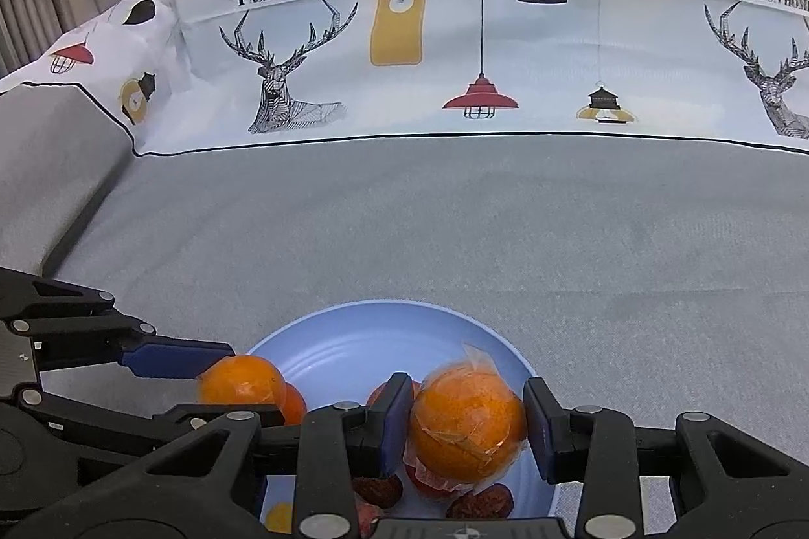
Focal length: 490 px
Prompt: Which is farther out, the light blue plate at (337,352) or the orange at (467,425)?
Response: The light blue plate is farther.

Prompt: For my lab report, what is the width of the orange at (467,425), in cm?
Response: It's about 3.1 cm across.

